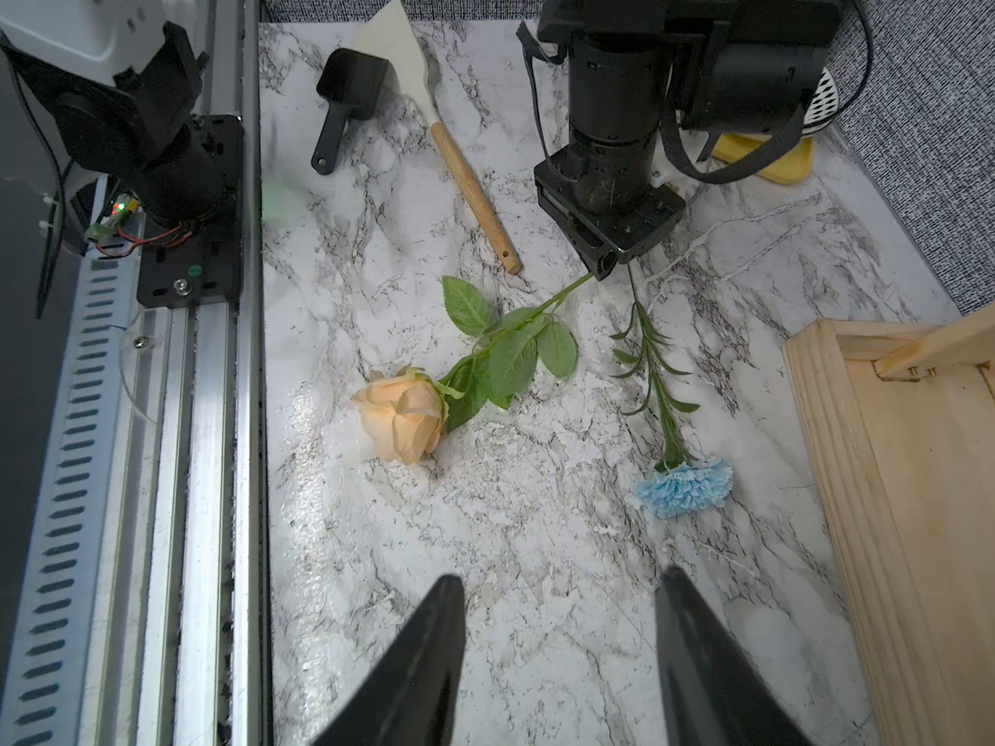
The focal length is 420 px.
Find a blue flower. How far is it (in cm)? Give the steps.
Pixel: (692, 488)
Opposite edges: (640, 500), (733, 477)
Size in pixels = √((733 - 640)² + (500 - 477)²) = 96 px
Real size ≈ 6.9 cm
Distance = focal length · real size / size in pixels = 420 · 6.9 / 96 = 30.2 cm
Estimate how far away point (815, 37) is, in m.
0.196
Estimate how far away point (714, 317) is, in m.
0.424
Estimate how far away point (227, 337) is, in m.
0.347
